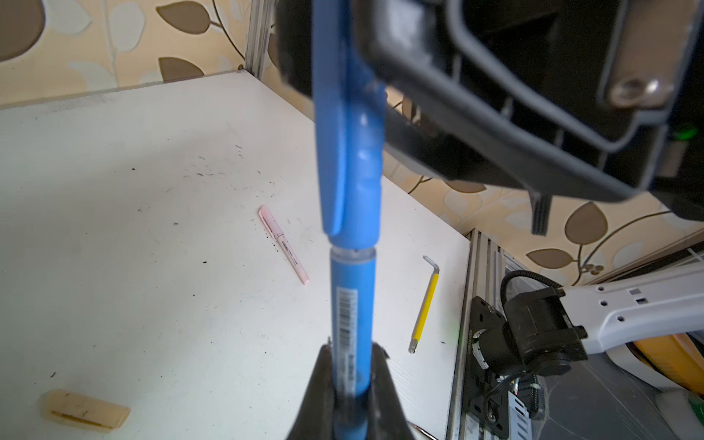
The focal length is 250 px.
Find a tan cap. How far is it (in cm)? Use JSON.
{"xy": [85, 411], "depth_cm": 19.8}
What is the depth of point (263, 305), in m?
0.312
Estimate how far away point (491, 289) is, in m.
0.518
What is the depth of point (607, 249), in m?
0.535
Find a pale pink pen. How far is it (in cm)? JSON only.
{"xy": [283, 244], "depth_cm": 36.9}
